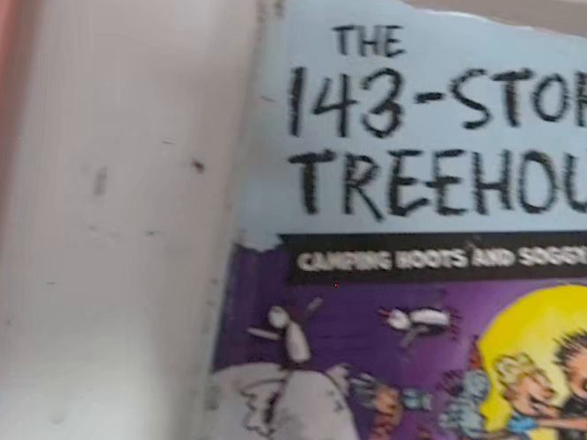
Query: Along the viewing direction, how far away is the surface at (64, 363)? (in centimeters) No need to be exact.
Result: roughly 16 centimeters
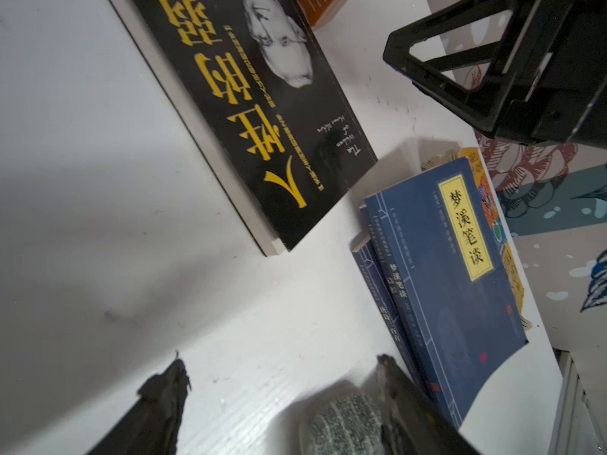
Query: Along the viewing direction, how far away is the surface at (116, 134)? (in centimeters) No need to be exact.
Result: roughly 13 centimeters
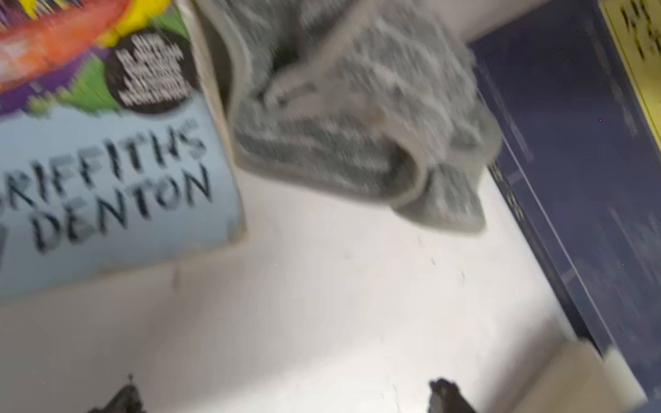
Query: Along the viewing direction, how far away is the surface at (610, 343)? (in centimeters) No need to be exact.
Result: roughly 22 centimeters
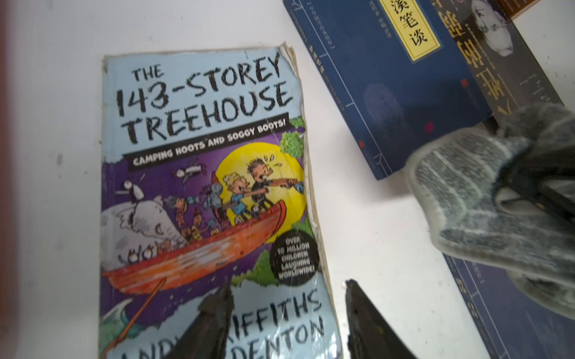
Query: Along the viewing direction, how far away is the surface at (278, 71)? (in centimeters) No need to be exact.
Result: roughly 15 centimeters
